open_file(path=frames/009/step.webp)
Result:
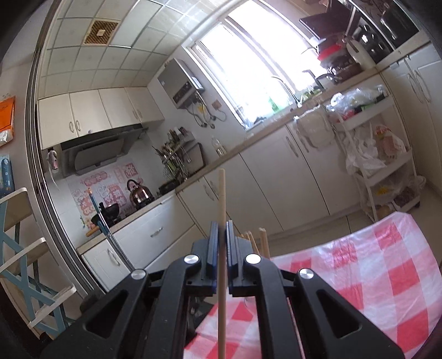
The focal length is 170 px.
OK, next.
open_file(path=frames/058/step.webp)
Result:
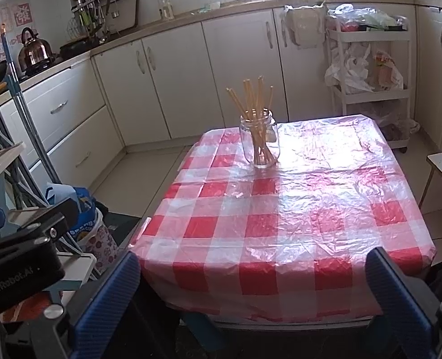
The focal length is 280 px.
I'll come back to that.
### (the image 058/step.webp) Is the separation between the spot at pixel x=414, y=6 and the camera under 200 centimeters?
yes

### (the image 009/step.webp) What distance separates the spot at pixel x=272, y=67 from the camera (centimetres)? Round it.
130 centimeters

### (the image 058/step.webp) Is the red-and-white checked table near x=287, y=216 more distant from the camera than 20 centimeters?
yes

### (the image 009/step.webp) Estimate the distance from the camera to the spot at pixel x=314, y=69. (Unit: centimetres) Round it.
107 centimeters

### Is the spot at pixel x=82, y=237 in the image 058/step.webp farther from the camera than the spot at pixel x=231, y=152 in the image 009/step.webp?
no

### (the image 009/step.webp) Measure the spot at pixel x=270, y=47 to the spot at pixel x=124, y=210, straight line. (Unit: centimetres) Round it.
226 centimeters

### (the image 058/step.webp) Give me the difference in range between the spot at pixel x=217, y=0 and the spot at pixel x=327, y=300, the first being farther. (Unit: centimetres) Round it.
127 centimeters

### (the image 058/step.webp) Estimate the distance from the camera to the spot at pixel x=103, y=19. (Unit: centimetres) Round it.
167 centimeters

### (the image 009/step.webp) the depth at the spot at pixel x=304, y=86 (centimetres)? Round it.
123 centimeters

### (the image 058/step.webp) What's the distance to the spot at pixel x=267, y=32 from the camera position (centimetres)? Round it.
123 centimeters

